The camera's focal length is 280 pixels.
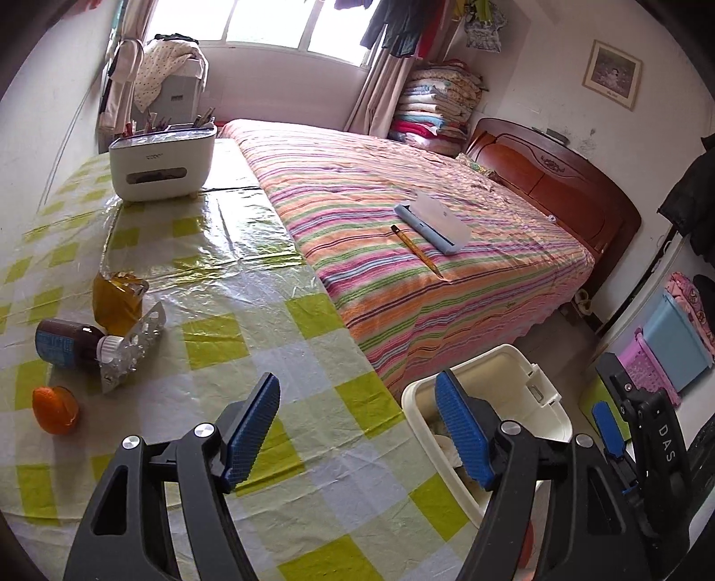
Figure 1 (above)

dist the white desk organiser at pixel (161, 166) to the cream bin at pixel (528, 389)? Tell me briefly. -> roughly 26 inches
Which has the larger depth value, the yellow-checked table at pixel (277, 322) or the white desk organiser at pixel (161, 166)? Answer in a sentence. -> My answer is the white desk organiser.
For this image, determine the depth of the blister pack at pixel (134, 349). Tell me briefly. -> Around 7 inches.
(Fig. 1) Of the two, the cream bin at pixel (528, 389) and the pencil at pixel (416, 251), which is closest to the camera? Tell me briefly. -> Closer: the cream bin
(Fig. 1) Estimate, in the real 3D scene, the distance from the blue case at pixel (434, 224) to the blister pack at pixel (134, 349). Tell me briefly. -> ~20 inches
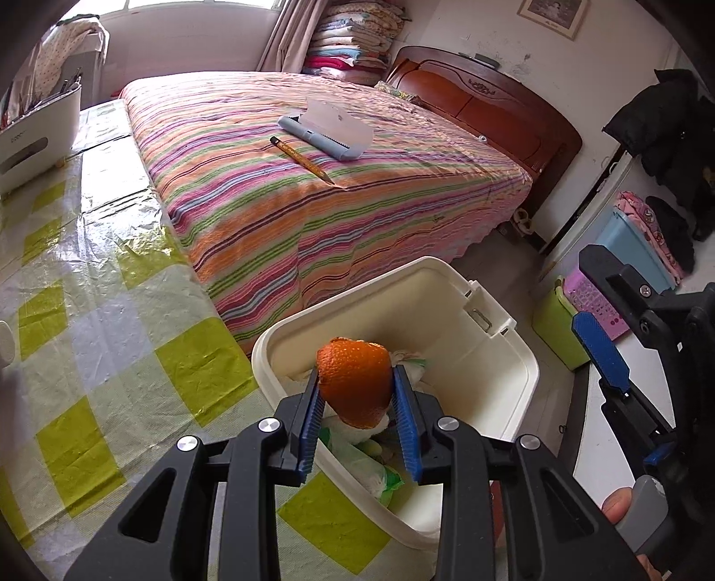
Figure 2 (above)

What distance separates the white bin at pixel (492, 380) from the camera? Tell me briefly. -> 10 inches or so.
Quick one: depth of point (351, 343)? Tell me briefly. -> About 4 inches.
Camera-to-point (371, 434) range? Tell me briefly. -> 9 inches from the camera.
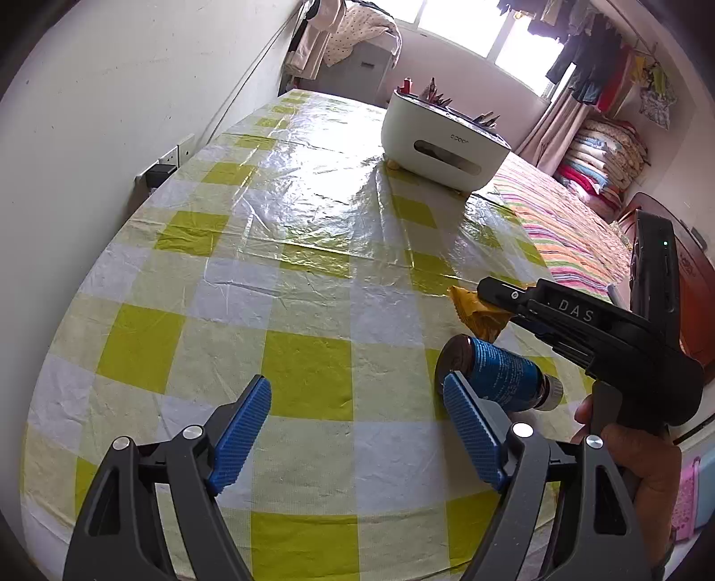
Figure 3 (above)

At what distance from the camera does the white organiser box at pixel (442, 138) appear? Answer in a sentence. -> Its depth is about 13 inches.
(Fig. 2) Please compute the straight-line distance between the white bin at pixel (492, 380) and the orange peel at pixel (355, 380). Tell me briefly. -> About 9 inches apart.
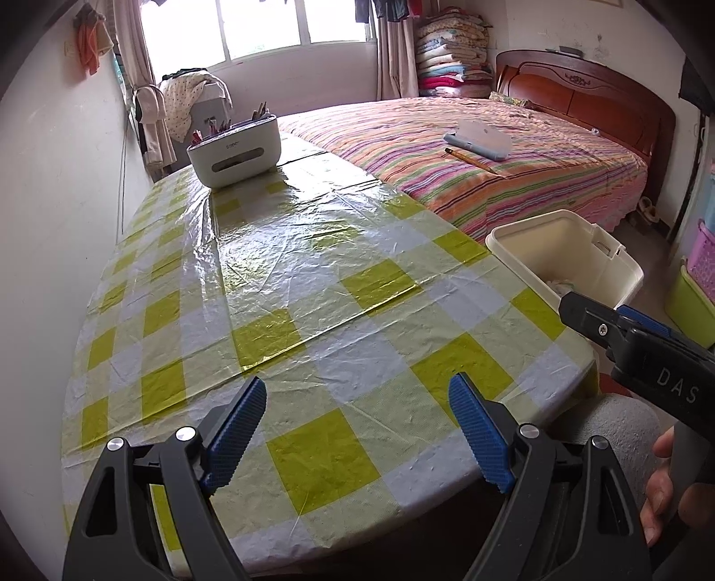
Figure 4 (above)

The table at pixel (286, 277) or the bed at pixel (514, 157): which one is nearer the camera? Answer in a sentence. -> Pretty sure it's the table.
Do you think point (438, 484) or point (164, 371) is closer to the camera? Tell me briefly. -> Point (438, 484).
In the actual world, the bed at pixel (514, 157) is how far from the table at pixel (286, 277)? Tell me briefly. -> Best guess: 22 inches.
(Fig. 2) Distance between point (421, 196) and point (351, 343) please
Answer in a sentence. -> I get 17 inches.
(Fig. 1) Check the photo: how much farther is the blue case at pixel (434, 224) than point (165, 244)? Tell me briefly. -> Roughly 8 inches farther from the camera.
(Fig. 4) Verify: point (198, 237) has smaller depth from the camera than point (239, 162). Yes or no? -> Yes
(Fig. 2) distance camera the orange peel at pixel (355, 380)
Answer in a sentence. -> It's about 4 inches away.
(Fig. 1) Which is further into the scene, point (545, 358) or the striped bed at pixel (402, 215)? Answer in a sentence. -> That's point (545, 358).
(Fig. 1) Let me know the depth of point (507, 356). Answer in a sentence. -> It's roughly 13 inches from the lens.
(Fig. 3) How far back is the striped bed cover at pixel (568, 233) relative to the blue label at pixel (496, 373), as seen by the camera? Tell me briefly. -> About 16 inches further away.
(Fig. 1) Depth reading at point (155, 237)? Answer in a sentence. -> The camera is 12 inches from point (155, 237).
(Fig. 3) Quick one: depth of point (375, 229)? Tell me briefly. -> 11 inches.
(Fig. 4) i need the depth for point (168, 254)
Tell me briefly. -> 14 inches from the camera.
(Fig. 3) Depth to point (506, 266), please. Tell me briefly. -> About 13 inches from the camera.
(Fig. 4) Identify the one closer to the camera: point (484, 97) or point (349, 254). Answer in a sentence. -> Point (349, 254) is the nearer one.
